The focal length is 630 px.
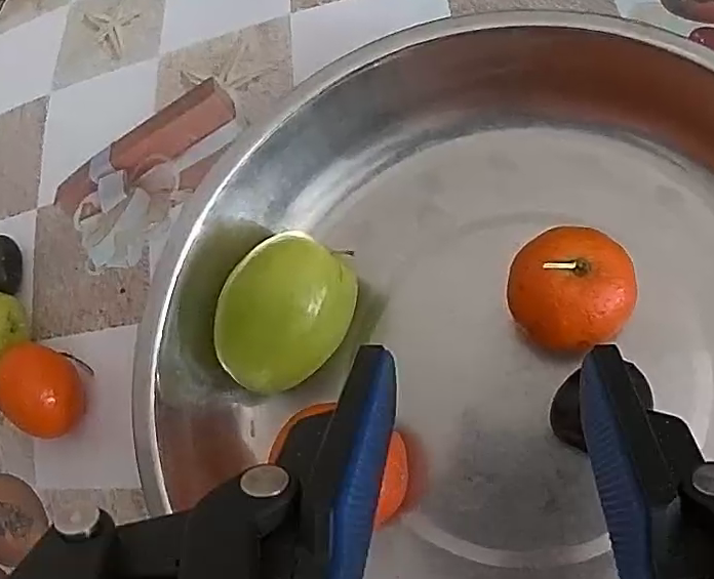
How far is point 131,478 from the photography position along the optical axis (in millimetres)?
217

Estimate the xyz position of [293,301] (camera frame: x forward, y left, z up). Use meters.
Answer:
(0.180, 0.018, -0.004)

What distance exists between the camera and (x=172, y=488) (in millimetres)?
179

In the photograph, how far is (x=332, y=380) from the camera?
0.203 metres

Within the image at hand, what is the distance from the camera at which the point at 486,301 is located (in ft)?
0.650

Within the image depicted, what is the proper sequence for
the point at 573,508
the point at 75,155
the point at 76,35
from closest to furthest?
the point at 573,508 < the point at 75,155 < the point at 76,35

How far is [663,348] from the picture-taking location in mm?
178

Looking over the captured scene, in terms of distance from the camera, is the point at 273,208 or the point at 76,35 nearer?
the point at 273,208

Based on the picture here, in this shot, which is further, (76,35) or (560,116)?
(76,35)

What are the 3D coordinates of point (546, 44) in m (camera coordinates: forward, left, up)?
(0.187, -0.060, 0.080)

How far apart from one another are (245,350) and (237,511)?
0.111 meters

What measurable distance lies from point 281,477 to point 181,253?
127 millimetres

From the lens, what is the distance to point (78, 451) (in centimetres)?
22.6

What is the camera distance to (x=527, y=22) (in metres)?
0.185

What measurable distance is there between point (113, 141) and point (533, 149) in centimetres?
17.9

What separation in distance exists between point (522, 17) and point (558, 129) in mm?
41

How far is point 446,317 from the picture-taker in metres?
0.200

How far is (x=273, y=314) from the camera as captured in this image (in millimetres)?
181

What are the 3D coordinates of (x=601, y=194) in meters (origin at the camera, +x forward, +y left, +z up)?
(0.195, -0.080, 0.031)

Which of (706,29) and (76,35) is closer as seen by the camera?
(706,29)

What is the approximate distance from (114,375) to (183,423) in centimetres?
5.6

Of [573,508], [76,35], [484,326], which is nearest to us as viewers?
[573,508]

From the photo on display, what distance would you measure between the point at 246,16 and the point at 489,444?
0.666 feet
